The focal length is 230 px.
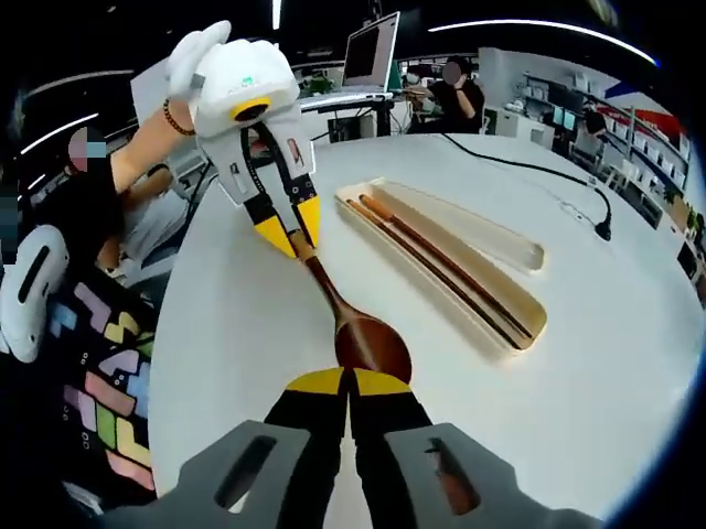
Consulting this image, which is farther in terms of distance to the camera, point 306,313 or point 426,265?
point 426,265

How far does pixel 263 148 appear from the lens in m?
0.179

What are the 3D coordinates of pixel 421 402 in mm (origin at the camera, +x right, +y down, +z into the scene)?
(41, 80, 111)

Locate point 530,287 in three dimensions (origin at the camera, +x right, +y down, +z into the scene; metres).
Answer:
(0.159, 0.021, 0.161)

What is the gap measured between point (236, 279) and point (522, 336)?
0.241 meters

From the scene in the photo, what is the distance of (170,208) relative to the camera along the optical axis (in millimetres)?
622

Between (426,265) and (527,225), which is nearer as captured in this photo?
(426,265)

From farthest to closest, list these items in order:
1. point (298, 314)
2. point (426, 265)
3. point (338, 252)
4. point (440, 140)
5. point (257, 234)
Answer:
1. point (440, 140)
2. point (257, 234)
3. point (338, 252)
4. point (426, 265)
5. point (298, 314)

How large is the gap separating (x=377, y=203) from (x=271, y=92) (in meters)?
0.176

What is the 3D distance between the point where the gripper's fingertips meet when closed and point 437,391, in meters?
0.047

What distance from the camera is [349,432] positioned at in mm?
107

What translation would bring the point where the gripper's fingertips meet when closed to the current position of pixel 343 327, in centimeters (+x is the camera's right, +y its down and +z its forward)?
(-1.5, -1.4, 1.7)

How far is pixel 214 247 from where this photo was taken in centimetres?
24.0

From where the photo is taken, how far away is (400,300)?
167 millimetres

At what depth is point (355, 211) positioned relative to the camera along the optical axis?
0.247 meters

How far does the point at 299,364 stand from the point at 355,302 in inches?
2.39

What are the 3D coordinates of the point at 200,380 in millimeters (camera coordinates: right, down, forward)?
(-105, 83, 124)

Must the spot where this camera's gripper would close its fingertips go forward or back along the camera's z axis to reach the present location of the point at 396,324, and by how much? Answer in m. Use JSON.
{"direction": "forward", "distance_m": 0.025}

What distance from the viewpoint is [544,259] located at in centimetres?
17.9

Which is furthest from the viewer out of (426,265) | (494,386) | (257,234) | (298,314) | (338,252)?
(257,234)

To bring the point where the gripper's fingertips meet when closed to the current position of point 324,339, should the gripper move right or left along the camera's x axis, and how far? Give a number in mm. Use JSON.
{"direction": "left", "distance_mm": 28}

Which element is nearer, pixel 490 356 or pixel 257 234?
pixel 490 356

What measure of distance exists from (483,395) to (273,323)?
5.94 inches

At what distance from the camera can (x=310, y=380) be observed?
0.291 feet

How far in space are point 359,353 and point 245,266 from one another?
0.141 m

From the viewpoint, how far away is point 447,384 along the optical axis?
0.385 ft

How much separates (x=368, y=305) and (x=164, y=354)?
6.93 inches
